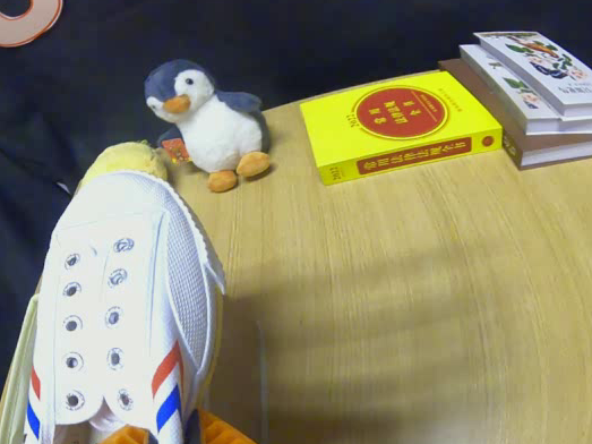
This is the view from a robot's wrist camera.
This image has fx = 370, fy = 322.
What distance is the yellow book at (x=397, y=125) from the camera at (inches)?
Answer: 18.9 inches, roughly.
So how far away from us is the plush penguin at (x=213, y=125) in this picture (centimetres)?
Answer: Approximately 50.2 centimetres.
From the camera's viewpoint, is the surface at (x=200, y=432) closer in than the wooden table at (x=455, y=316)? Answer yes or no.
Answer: Yes.
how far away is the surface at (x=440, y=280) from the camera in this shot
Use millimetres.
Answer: About 363 millimetres.
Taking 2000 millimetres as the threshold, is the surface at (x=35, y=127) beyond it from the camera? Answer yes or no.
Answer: No.
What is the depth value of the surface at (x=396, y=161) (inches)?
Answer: The camera is 18.3 inches from the surface at (x=396, y=161).
